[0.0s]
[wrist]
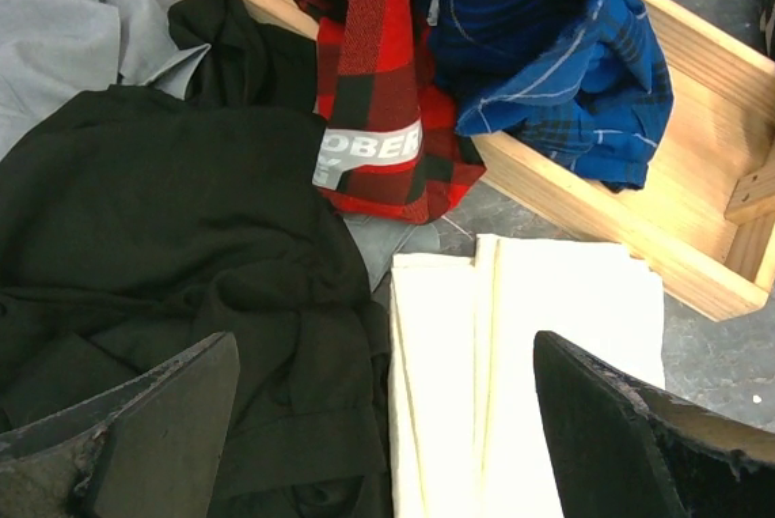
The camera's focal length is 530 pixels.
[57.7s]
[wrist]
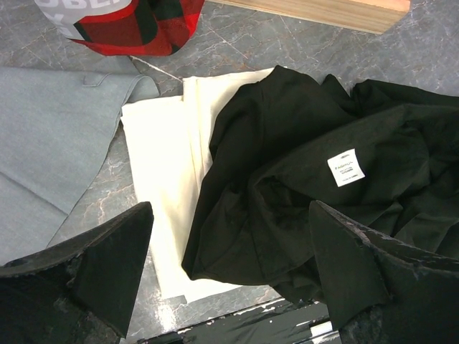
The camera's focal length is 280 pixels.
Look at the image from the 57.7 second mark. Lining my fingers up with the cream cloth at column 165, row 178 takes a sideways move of 7.5 cm left.
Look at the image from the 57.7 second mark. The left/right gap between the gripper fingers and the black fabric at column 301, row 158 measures 6.7 cm right.
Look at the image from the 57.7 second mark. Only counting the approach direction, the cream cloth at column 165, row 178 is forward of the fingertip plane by 11.7 cm.
